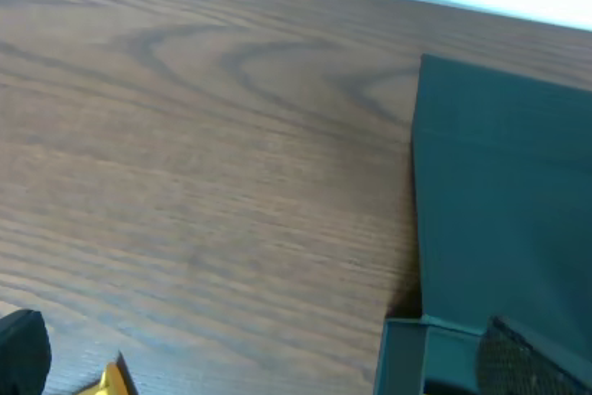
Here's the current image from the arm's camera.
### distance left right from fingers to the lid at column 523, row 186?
right by 21.8 centimeters

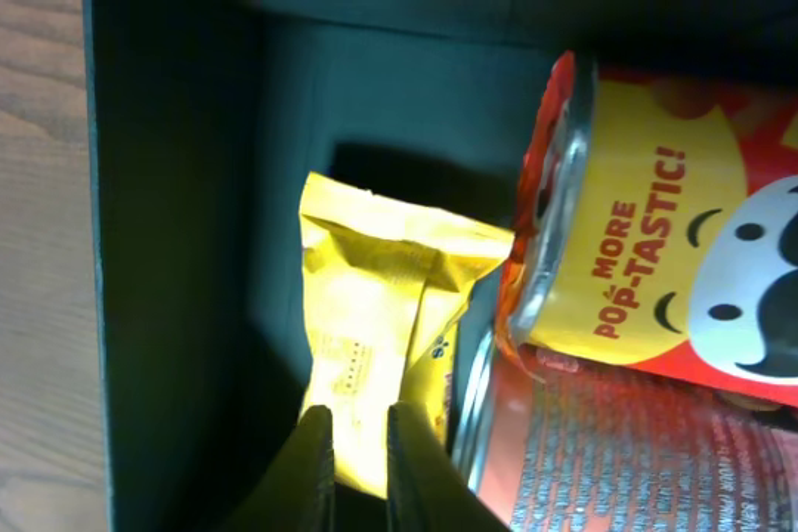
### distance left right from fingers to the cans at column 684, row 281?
right by 5.9 centimeters

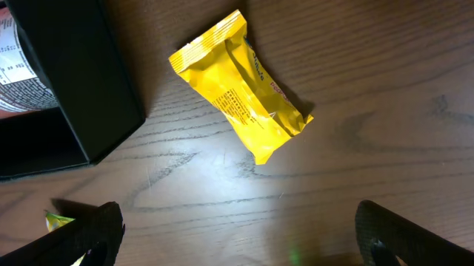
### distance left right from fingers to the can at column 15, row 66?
left by 12.5 centimeters

